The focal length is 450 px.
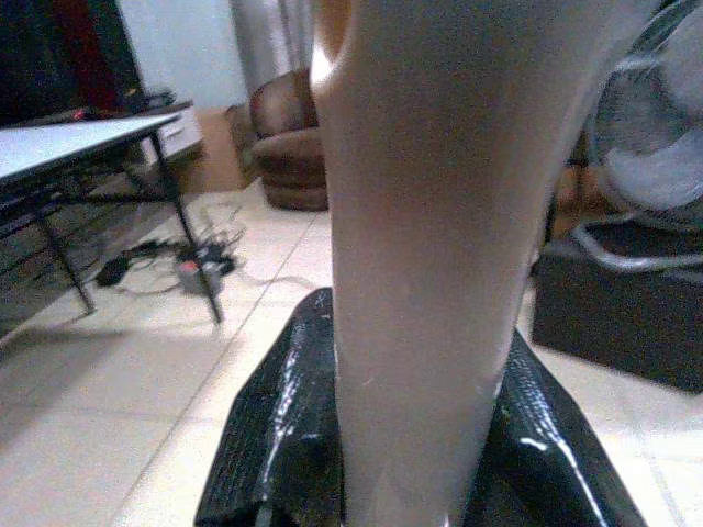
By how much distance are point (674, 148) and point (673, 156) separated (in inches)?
0.57

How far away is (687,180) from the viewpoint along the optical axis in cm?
85.8

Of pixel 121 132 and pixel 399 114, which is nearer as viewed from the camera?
pixel 399 114

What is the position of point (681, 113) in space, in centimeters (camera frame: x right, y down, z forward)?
(61.0, -27.9, 82.6)

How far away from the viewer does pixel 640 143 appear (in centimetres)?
86.9

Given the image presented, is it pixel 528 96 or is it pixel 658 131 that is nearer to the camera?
pixel 528 96

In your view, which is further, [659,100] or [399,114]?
[659,100]

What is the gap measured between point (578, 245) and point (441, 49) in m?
1.094

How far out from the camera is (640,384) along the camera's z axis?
3.345ft

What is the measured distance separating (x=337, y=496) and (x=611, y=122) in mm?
996

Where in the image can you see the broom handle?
[428, 220]

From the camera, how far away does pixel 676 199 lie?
87.2cm

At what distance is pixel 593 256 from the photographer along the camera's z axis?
95.1 centimetres

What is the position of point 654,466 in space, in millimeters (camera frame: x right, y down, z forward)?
(580, 394, 857)

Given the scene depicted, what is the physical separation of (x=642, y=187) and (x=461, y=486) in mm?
1012

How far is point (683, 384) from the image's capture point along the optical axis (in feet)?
3.183

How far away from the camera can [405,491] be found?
5.9cm

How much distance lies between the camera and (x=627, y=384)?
1.024 meters
